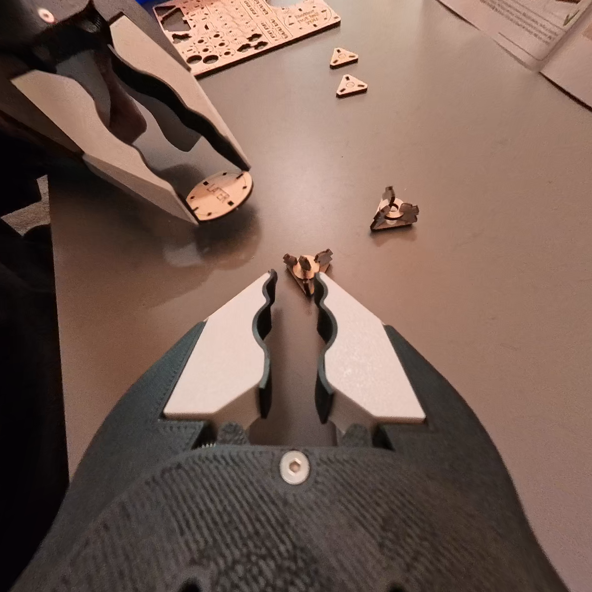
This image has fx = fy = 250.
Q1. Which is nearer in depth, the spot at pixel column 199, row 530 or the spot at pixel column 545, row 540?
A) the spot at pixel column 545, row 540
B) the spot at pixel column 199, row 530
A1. B

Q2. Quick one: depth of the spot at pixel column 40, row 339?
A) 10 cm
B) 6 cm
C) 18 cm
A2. C

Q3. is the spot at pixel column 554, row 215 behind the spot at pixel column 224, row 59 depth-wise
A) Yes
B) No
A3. B

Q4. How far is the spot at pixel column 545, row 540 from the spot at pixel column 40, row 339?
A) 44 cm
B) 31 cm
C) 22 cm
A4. B

